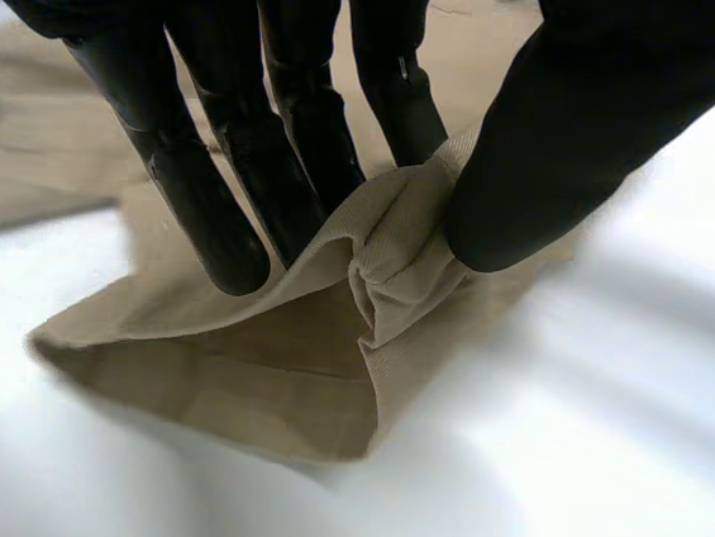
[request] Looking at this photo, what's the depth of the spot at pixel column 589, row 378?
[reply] 10.1 inches, roughly.
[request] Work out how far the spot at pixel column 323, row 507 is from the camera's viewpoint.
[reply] The depth is 9.2 inches.
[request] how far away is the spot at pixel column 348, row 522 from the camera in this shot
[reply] 9.0 inches, roughly.
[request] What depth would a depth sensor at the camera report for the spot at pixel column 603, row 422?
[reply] 9.6 inches or so.
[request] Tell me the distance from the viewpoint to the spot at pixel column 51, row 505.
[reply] That's 9.8 inches.
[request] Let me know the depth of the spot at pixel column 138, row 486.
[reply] The camera is 9.8 inches from the spot at pixel column 138, row 486.
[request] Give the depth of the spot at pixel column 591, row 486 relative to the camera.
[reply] Approximately 8.9 inches.
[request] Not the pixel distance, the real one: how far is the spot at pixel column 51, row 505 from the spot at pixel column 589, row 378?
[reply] Estimated: 11.2 inches.
